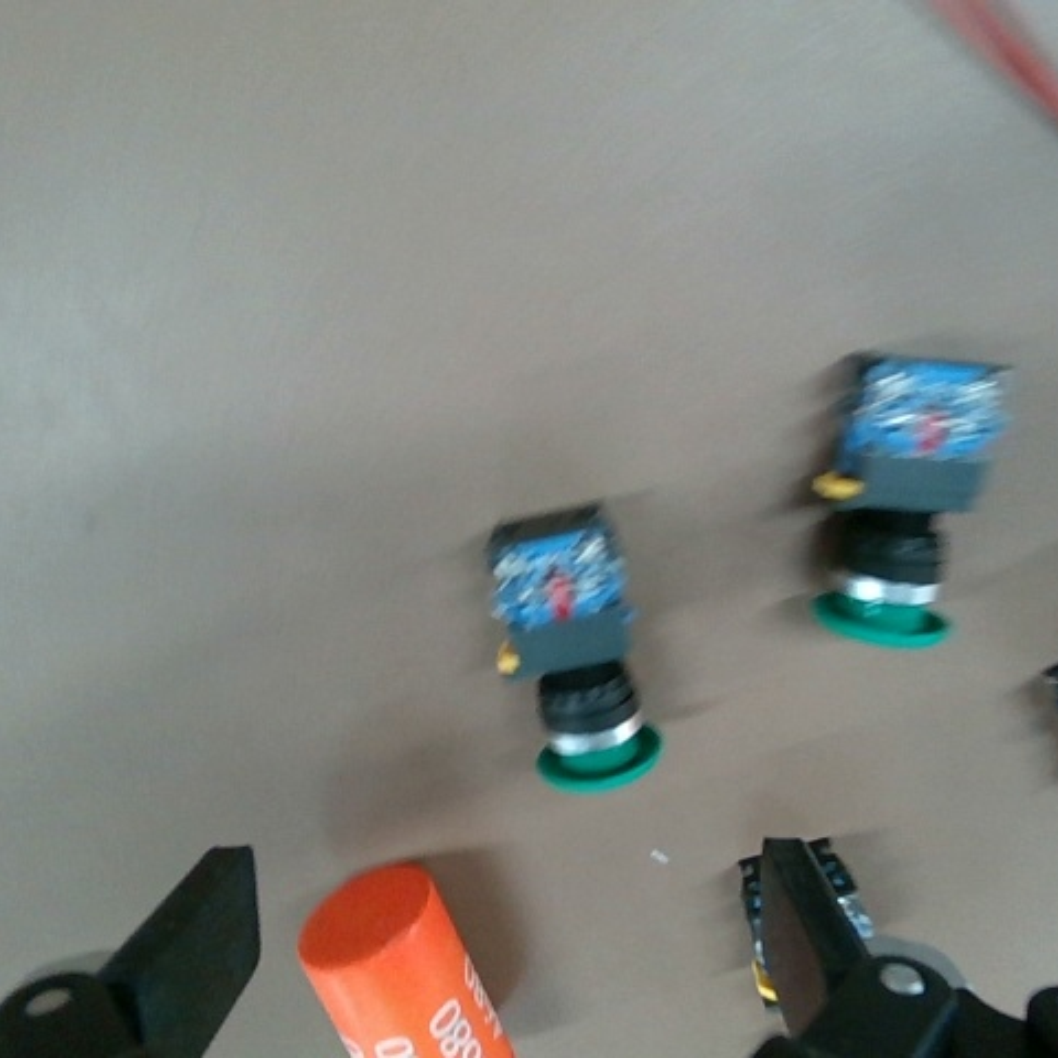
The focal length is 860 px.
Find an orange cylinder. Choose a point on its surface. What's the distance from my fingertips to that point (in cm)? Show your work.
Where the fingertips would meet: pixel (515, 861), depth ≈ 16.4 cm
Orange cylinder: pixel (382, 957), depth ≈ 25.5 cm
Forward = object depth - fingertip depth = 25.5 - 16.4 = 9.1 cm
Right of the fingertips ≈ -4.6 cm
Down from the fingertips ≈ 6.3 cm
Total distance = √(forward² + right² + down²) = √(9.1² + (-4.6)² + 6.3²) = 12.0 cm
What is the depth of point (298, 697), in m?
0.271
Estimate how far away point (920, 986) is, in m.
0.102
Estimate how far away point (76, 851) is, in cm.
28.8
